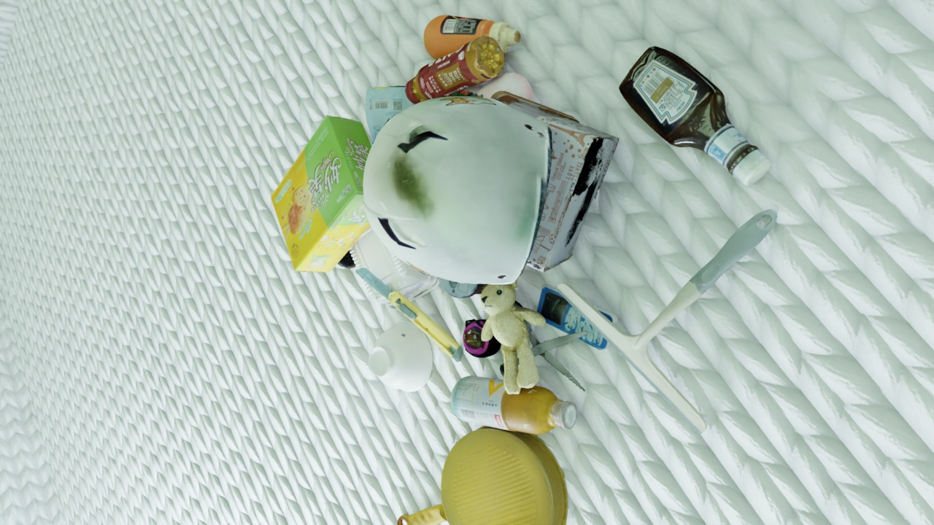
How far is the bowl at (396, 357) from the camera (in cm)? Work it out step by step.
Opposite edges: (403, 321), (403, 391)
Real size ≈ 11.4 cm
Apparent size = 391 − 321 = 70 px
Focal length ≈ 670 px
Depth = focal length × real size ÷ apparent size = 670 × 11.4 ÷ 70 = 109.1 cm
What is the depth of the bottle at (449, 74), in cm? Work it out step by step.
Opposite edges: (407, 99), (501, 50)
Real size ≈ 15.2 cm
Apparent size = √((501 − 407)² + (99 − 50)²) = 106 px
Depth = focal length × real size ÷ apparent size = 670 × 15.2 ÷ 106 = 96.1 cm
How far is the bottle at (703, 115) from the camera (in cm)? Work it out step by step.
Opposite edges: (632, 65), (765, 174)
Real size ≈ 19.5 cm
Apparent size = √((765 − 632)² + (174 − 65)²) = 172 px
Depth = focal length × real size ÷ apparent size = 670 × 19.5 ÷ 172 = 76.0 cm
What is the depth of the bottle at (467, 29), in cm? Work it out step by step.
Opposite edges: (423, 42), (519, 32)
Real size ≈ 13.9 cm
Apparent size = √((519 − 423)² + (42 − 32)²) = 97 px
Depth = focal length × real size ÷ apparent size = 670 × 13.9 ÷ 97 = 96.0 cm
